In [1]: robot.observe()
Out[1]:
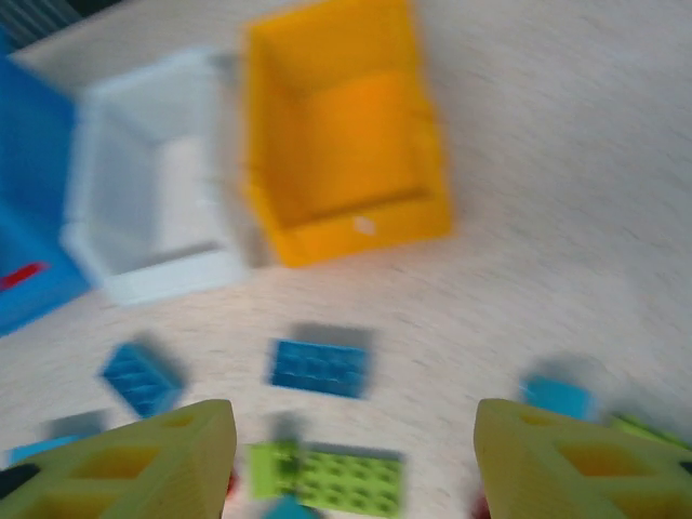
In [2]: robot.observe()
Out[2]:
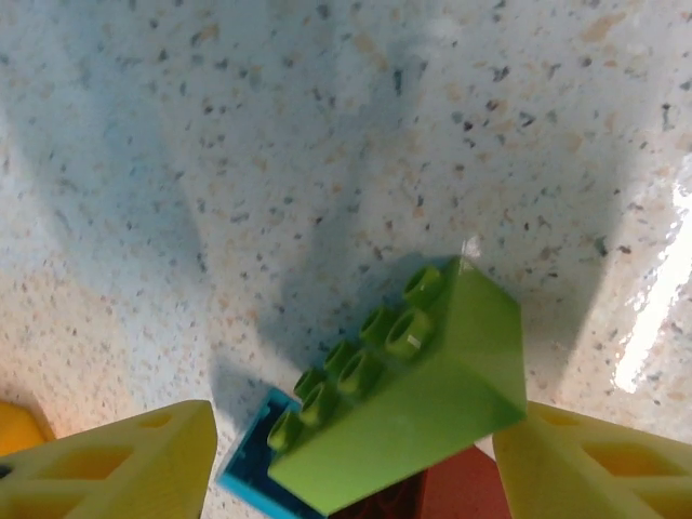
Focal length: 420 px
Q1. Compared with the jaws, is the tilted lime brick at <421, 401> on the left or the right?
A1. right

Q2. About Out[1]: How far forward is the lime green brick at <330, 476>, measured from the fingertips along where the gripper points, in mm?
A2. 108

